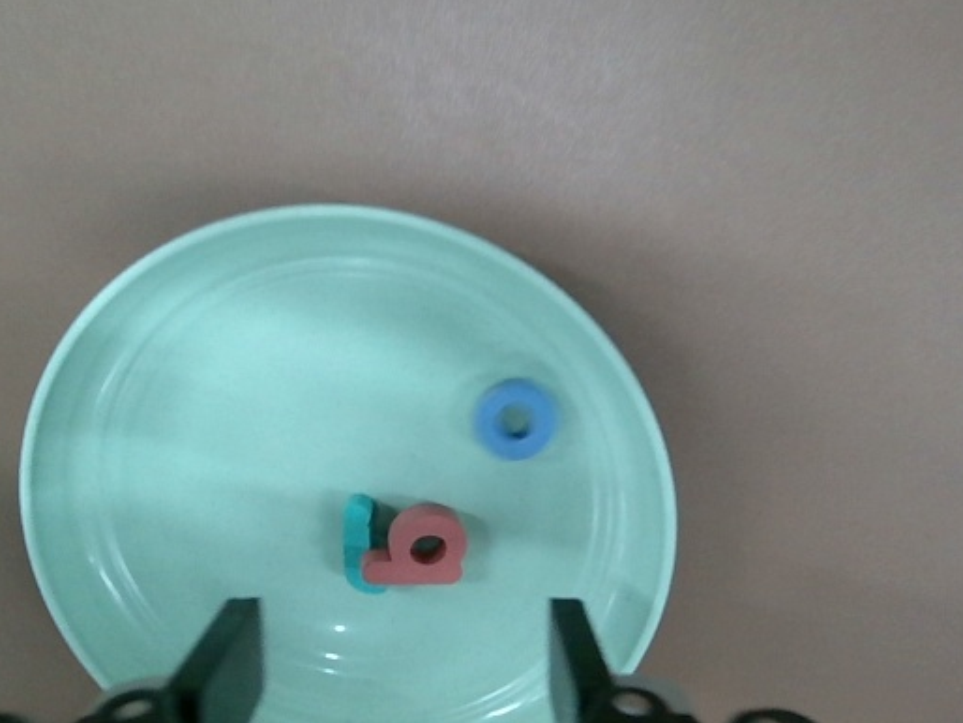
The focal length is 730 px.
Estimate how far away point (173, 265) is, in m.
0.202
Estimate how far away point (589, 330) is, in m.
0.198
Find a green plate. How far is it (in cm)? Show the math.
Pixel: (180, 384)
Edges: (19, 501), (675, 501)
Size in the image = 675 - 19 = 656 px
True size ≈ 19.4 cm
Depth = focal length × true size / size in the image = 730 × 19.4 / 656 = 21.6 cm
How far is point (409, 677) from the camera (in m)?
0.249
